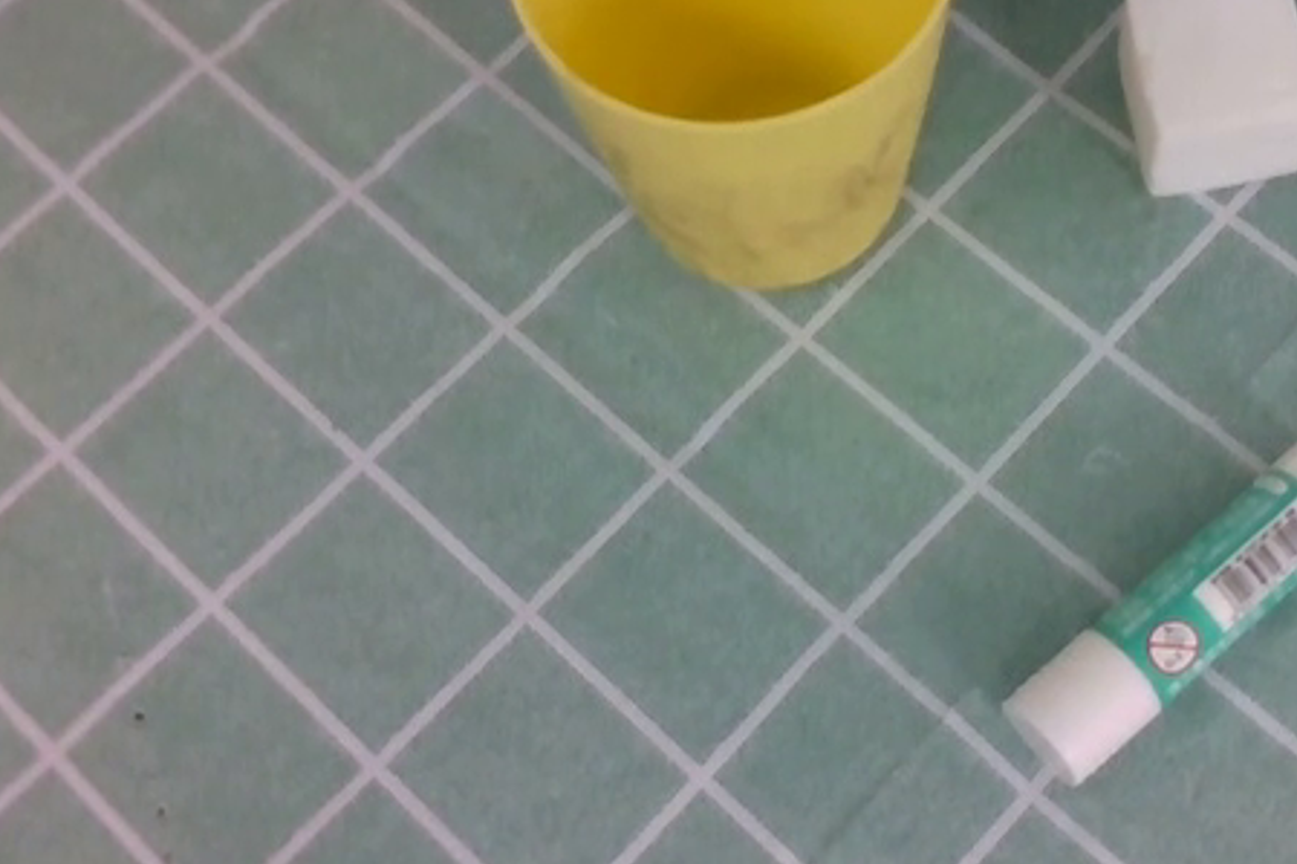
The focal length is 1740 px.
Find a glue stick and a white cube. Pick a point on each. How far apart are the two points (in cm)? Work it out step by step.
Glue stick: at (1107, 686), depth ≈ 31.6 cm
White cube: at (1223, 88), depth ≈ 35.2 cm
Gap across the image ≈ 11.9 cm
Depth gap = 35.2 - 31.6 = 3.6 cm
Total distance = √(gap across the image² + depth gap²) = √(11.9² + 3.6²) = 12.4 cm
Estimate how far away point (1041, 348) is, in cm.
36.3
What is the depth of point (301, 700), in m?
0.34
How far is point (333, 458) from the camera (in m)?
0.36
